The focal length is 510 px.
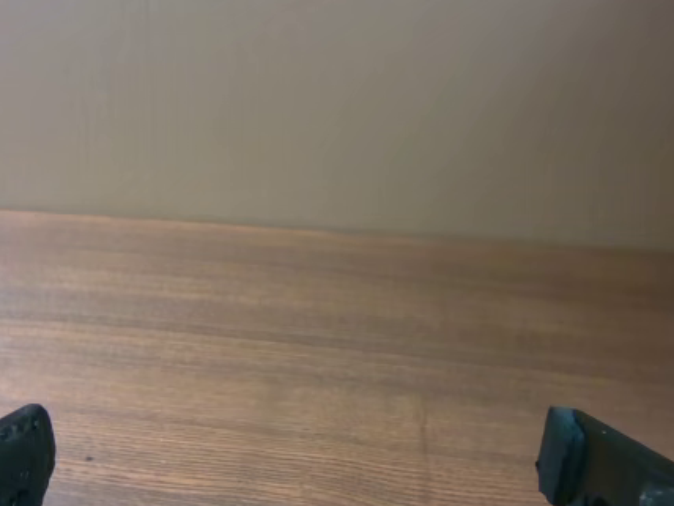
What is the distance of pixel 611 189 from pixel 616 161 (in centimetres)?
3.4

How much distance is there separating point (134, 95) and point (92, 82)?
50mm

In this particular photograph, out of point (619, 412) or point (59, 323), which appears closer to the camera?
point (619, 412)

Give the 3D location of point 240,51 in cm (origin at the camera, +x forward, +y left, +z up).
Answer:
(54.8, 10.6, 22.0)

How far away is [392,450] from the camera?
332mm

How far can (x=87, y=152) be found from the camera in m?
0.60

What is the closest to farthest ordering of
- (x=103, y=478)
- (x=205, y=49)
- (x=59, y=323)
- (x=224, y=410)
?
(x=103, y=478)
(x=224, y=410)
(x=59, y=323)
(x=205, y=49)

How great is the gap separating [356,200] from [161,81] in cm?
26.5

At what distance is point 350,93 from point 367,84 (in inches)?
0.84

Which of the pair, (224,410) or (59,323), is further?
(59,323)

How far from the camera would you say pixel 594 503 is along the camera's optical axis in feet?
0.28

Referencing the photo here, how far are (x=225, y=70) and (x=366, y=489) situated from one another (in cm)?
44.9

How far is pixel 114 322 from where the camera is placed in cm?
43.2

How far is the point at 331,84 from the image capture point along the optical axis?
56.4 cm

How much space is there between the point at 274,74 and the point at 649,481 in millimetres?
550

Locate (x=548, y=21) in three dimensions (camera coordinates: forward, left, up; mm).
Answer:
(532, -217, 239)

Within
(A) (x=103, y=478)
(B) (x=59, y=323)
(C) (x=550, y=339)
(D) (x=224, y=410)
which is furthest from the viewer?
(C) (x=550, y=339)

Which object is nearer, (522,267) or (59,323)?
(59,323)

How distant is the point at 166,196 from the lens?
625 mm

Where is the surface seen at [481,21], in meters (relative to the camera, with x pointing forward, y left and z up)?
(0.534, -0.149, 0.241)

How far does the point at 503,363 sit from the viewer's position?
42.3 centimetres

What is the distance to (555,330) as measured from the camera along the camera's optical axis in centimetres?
47.1

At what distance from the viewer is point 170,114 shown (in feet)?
1.90
